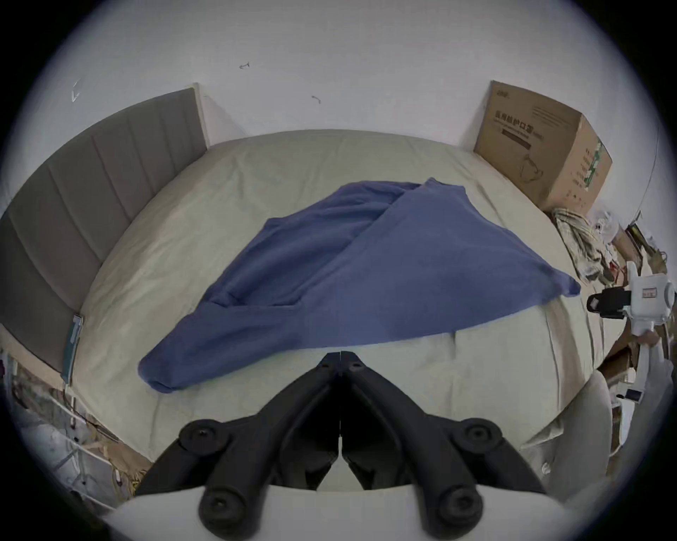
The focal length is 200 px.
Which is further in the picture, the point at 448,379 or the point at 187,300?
the point at 187,300

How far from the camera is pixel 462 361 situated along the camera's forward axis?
196 millimetres

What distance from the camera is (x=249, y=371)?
7.38 inches

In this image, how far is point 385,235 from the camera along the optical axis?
30.6cm

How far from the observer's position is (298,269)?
267 mm

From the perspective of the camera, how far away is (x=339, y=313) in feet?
0.747

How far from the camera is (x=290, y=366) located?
0.641ft

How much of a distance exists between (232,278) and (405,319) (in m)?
0.231

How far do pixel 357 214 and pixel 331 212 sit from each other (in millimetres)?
44

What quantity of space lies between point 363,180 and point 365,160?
0.146 meters

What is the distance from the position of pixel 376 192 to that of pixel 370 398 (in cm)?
38.7

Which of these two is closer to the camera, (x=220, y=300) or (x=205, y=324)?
(x=205, y=324)

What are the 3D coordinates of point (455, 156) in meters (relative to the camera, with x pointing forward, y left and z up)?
(0.710, -0.526, 0.523)

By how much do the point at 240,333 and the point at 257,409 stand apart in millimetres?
86

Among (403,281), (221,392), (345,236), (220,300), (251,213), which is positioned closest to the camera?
(221,392)

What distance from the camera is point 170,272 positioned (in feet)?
0.869

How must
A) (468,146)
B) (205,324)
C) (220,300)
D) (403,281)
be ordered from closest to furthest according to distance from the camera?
(205,324) < (220,300) < (403,281) < (468,146)

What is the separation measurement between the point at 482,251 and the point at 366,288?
0.771 ft

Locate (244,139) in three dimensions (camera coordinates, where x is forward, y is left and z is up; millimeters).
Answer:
(773, 459, 647)

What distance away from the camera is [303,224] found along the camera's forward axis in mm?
315

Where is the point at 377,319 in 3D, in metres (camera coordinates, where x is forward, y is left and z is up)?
(0.228, -0.046, -0.056)

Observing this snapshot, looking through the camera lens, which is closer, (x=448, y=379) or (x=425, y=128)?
(x=448, y=379)

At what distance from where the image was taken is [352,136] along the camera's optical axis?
736 mm
